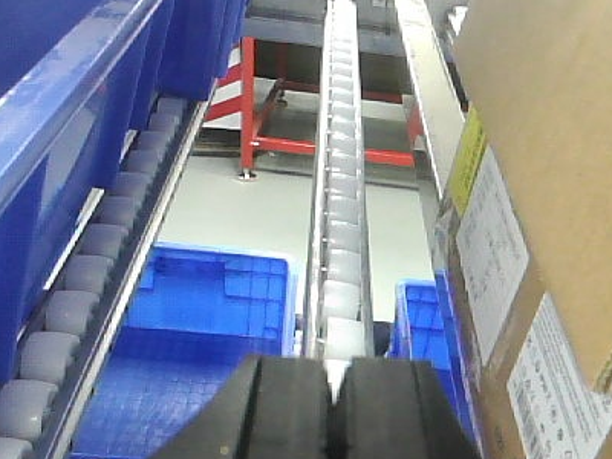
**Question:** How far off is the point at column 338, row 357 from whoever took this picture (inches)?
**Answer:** 15.6 inches

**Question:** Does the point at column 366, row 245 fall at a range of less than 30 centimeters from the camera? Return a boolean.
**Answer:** false

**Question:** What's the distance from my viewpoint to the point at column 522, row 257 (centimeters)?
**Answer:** 30.8 centimeters

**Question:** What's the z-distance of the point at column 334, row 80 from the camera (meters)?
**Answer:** 0.779 meters

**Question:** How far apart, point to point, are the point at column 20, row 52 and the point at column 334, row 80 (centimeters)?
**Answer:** 31.3 centimeters

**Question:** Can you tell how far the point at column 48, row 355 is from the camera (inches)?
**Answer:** 15.5 inches

